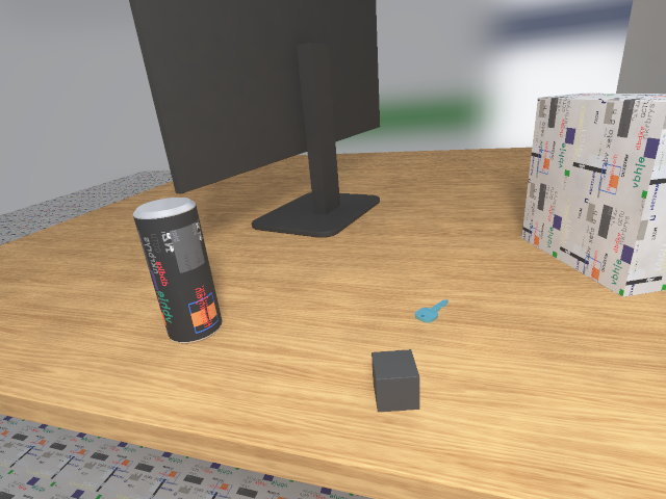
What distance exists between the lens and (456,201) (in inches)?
28.91

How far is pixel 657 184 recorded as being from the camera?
13.73 inches

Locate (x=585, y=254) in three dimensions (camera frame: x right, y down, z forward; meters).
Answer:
(0.280, 0.005, 0.434)

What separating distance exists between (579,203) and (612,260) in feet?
0.24

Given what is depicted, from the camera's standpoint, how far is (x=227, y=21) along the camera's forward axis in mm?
475

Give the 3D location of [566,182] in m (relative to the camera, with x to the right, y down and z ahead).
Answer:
(0.267, -0.077, 0.448)

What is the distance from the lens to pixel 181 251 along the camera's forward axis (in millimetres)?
342

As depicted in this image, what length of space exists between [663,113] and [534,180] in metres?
0.18

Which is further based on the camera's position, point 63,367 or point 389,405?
point 63,367

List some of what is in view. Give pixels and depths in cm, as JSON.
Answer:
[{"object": "key", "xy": [430, 313], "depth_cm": 38.8}, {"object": "cube", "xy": [395, 381], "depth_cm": 27.1}, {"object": "can", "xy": [179, 268], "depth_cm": 34.6}, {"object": "monitor", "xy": [263, 95], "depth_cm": 54.9}]

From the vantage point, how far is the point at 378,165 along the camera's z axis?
1.10 meters

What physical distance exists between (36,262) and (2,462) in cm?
99.5

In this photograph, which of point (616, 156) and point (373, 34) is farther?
point (373, 34)

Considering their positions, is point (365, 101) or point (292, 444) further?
point (365, 101)

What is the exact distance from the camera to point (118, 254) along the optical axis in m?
0.62

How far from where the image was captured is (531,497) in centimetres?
21.8

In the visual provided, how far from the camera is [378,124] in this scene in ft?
2.98

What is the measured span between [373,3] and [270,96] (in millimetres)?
421
